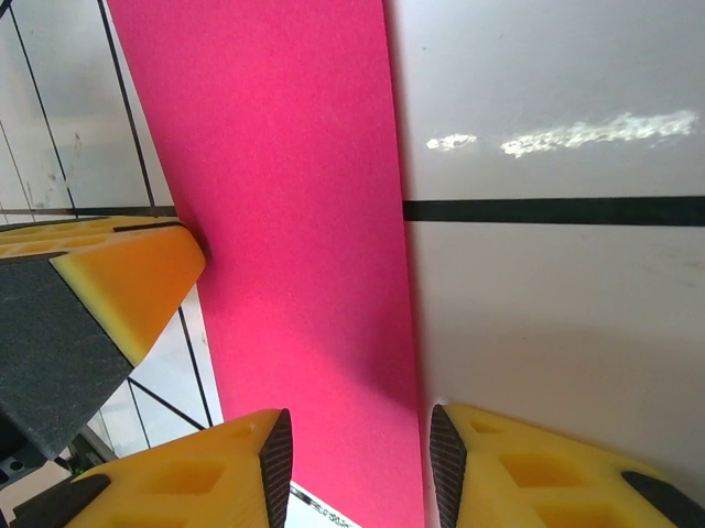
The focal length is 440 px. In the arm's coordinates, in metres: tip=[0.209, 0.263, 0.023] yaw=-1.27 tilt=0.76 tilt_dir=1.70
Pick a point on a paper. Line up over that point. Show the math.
Paper: pixel (286, 198)
Where the gripper would land: (398, 401)
Offset right in the picture ≈ -0.033 m
Offset up in the picture ≈ 0.044 m
Picture right, in the arm's axes = (cos(yaw), sin(yaw)) = (cos(-1.27), sin(-1.27)) = (0.296, -0.955)
Picture up, in the arm's axes = (-sin(yaw), cos(yaw)) = (0.955, 0.296)
Move = offset right * picture right + offset up * picture up = -0.033 * (0.296, -0.955) + 0.044 * (0.955, 0.296) = (0.032, 0.045) m
Target = tip + move = (0.209, 0.263) + (0.032, 0.045) = (0.241, 0.308) m
Distance to move = sqrt(0.032^2 + 0.045^2) = 0.055 m
Lined up before moving (within 0.02 m)? 0.055 >= 0.02, so no
